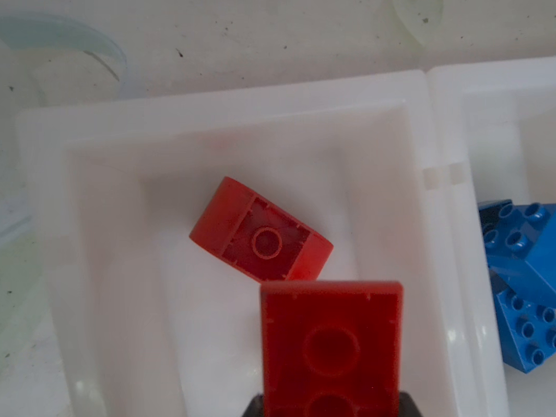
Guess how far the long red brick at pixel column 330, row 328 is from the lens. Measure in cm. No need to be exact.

~8 cm.

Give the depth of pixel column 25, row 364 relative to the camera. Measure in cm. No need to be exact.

~17 cm.

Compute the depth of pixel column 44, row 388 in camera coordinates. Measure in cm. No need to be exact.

~17 cm.

